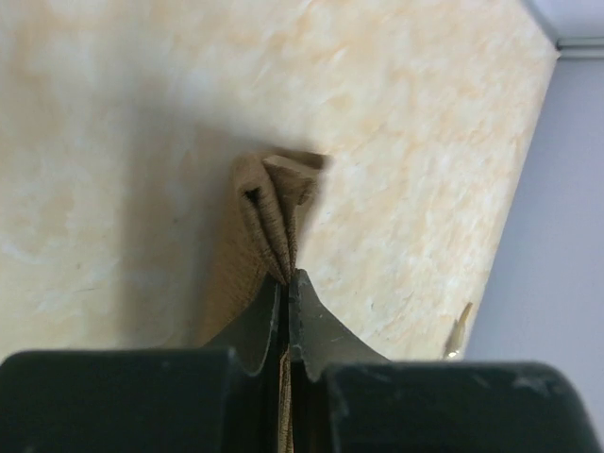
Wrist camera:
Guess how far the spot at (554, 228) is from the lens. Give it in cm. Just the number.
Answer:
72.8
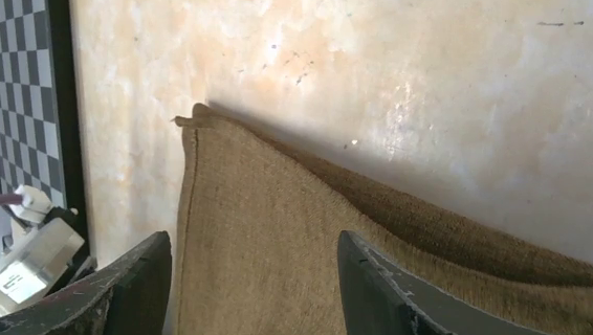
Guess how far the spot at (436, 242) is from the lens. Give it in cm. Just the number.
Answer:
17.5
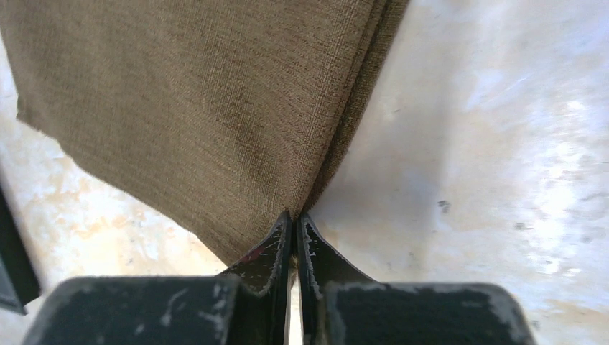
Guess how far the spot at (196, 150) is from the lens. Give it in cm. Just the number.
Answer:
16.6
